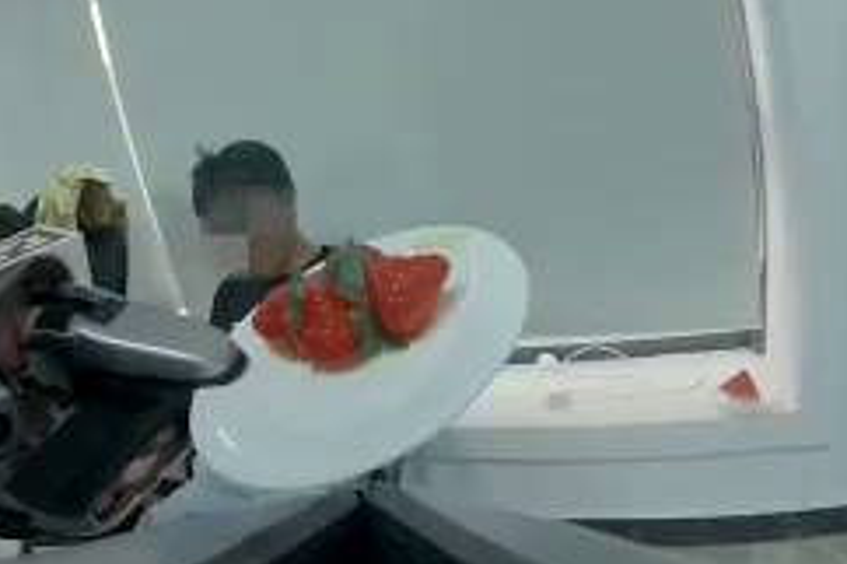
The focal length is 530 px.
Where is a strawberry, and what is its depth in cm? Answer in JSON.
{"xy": [400, 285], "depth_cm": 21.2}
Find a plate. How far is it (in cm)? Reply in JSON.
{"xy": [285, 429], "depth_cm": 19.6}
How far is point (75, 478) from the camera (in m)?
0.211
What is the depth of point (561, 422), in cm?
110.7
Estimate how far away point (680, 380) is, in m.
1.075
